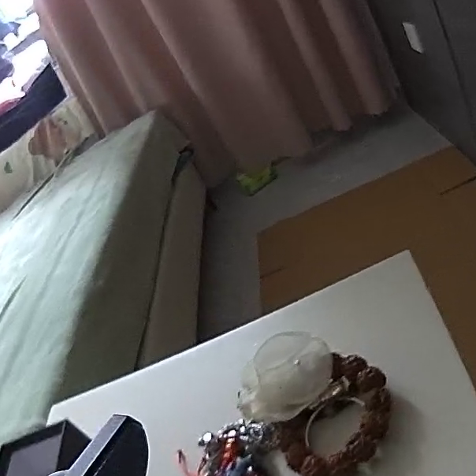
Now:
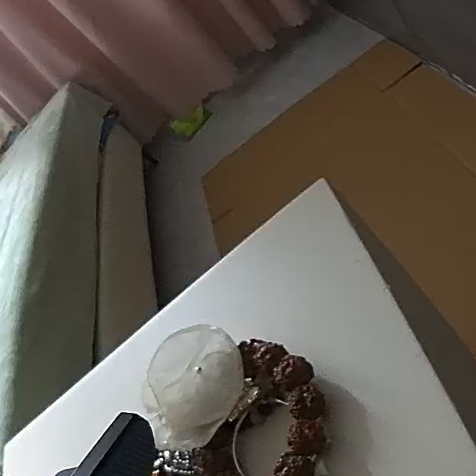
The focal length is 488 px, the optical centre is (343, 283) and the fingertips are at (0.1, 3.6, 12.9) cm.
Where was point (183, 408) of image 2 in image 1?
[274, 391]
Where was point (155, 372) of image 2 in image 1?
[260, 358]
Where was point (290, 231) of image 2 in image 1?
[377, 284]
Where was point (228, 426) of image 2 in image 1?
[307, 412]
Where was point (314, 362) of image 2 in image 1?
[387, 376]
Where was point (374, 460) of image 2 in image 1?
[426, 448]
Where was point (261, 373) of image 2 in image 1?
[345, 376]
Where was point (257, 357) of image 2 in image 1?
[345, 363]
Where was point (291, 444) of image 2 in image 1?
[362, 426]
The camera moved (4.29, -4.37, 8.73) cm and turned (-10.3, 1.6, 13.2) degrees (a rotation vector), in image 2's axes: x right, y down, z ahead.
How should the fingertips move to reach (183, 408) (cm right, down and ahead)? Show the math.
Match in image 1: (274, 391)
Lens distortion: too large to triangulate
Depth ≈ 24.0 cm
Right of the camera ≈ -8.4 cm
Down from the camera ≈ 6.6 cm
From the fingertips = (right, down, depth) - fingertips = (-8.4, 6.6, 24.0) - (0.1, 3.6, 12.9) = (-8.5, 3.0, 11.1) cm
Between the fingers? no
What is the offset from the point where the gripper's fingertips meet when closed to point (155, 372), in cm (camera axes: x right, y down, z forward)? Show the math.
Match in image 1: (260, 358)
Lens distortion: too large to triangulate
Depth ≈ 24.8 cm
Right of the camera ≈ -10.2 cm
Down from the camera ≈ 4.9 cm
From the fingertips = (right, down, depth) - fingertips = (-10.2, 4.9, 24.8) - (0.1, 3.6, 12.9) = (-10.3, 1.3, 11.9) cm
Between the fingers? no
